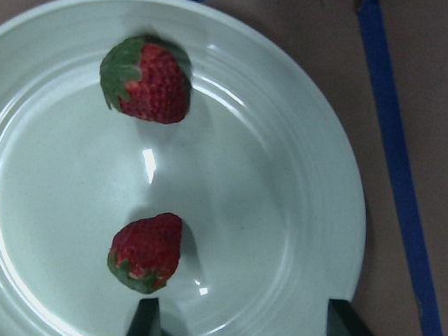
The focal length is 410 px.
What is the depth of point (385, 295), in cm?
20.7
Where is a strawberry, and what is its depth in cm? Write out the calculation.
Pixel: (143, 257)
Edge pixels: (133, 288), (157, 215)
Size in the image = √((157 − 133)² + (288 − 215)²) = 77 px
Actual size ≈ 3.5 cm
Depth = focal length × actual size ÷ size in the image = 410 × 3.5 ÷ 77 = 18.6 cm
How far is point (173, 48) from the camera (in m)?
0.17
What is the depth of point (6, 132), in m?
0.18
